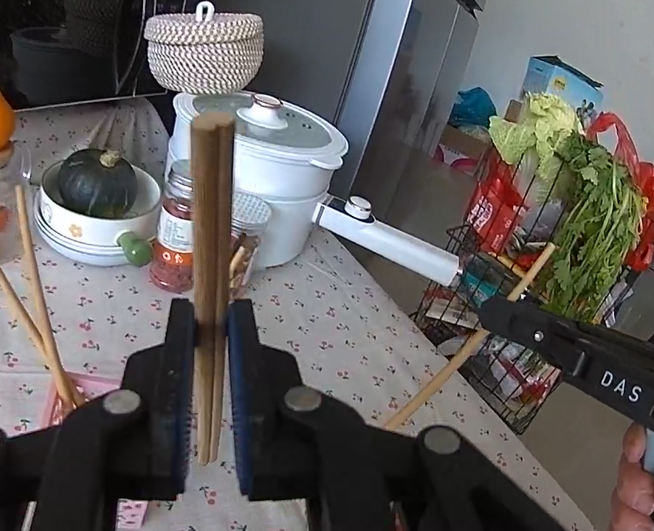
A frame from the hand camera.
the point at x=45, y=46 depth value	46.3 centimetres
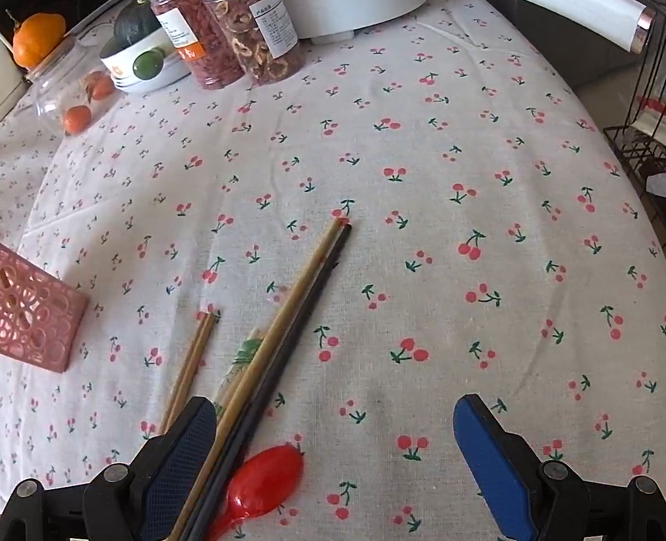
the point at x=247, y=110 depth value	27.0 centimetres
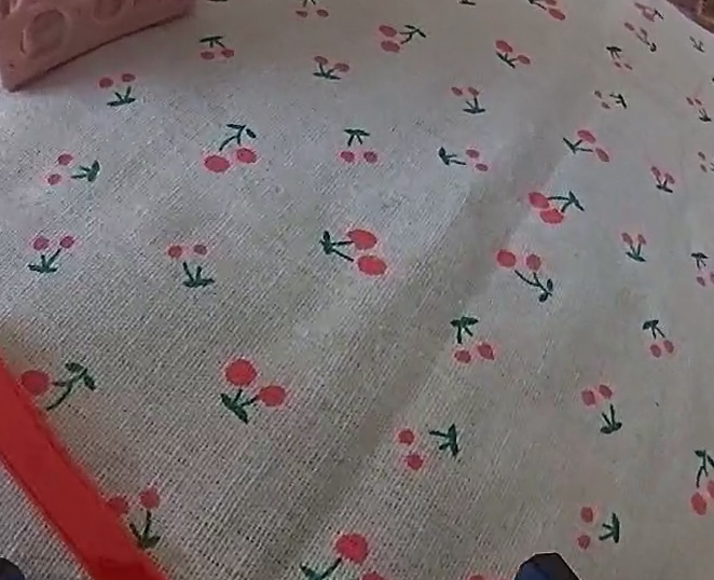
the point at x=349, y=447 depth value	13.3 centimetres
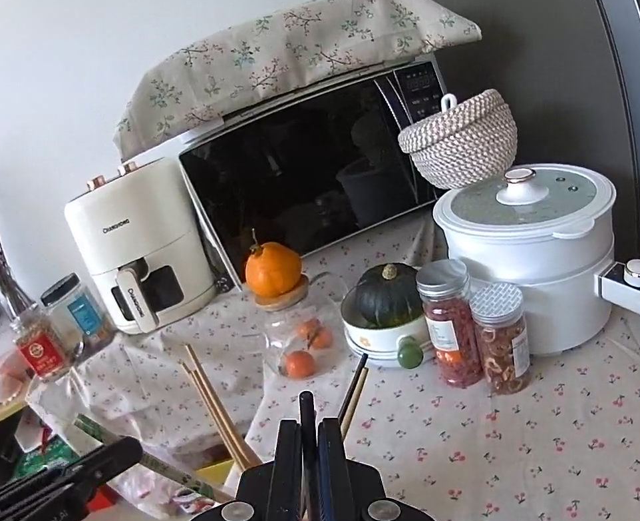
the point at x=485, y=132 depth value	48.2 centimetres
